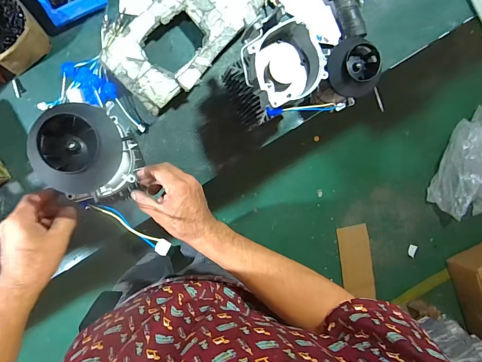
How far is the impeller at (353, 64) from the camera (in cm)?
58.0
